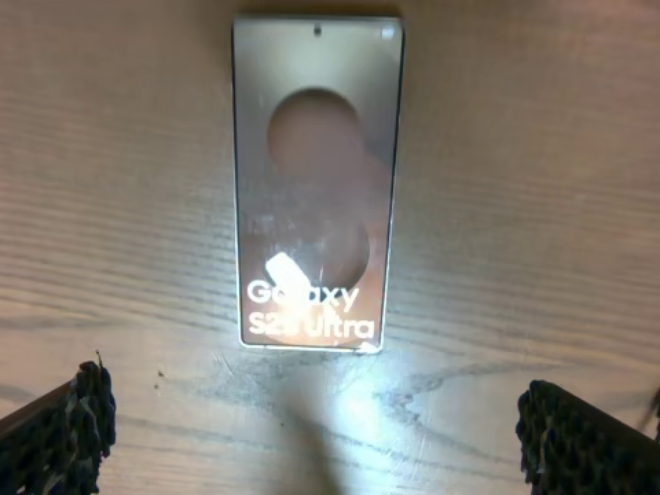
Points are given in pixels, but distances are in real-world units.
Going straight from point x=61, y=311 to point x=575, y=32 covers 12 inches.
From the lens, point x=466, y=128 is about 8 inches away.
When point x=464, y=461 and point x=231, y=167 are compared by camera distance, the farther is point x=464, y=461.
Of point x=575, y=32 and point x=176, y=432, the lower depth value goes to point x=575, y=32.
The distance between the camera and point x=426, y=39 comes out to 8 inches.
The Euclidean distance from point x=426, y=39 to point x=466, y=128 measures 2 inches.
